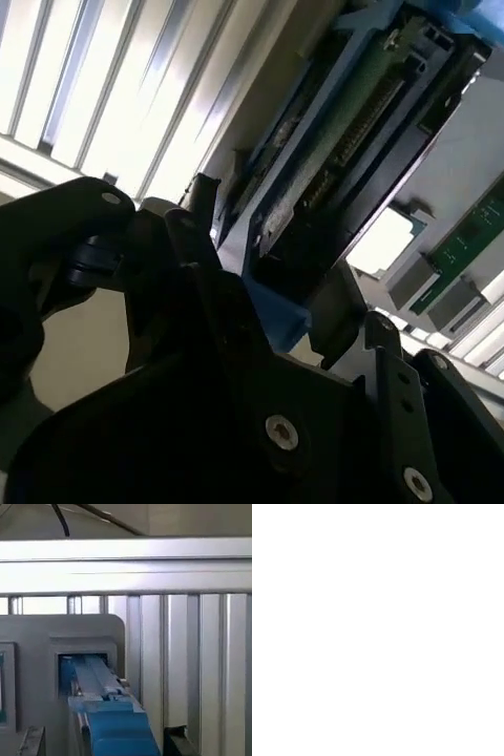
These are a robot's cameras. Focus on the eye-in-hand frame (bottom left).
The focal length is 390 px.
Of point [187, 506] and point [242, 745], which has the smaller depth? Answer: Point [242, 745].
Of point [53, 530] and point [79, 576], which has the smaller depth? Answer: Point [79, 576].
Of point [96, 648] and point [244, 739], which has the smaller depth? Answer: Point [96, 648].
Please estimate how far point [79, 576] lies from point [53, 728]. A rough figure will do. Answer: Roughly 4 inches.
Give me the depth of point [53, 728]. A rough figure will do. Answer: Roughly 10 inches.
So how far is point [53, 530] from point [244, 739]? A rough figure will do. Answer: Roughly 34 inches.
Checking: how far is point [187, 506] from point [242, 745]? A rough figure will do. Answer: Roughly 37 inches.
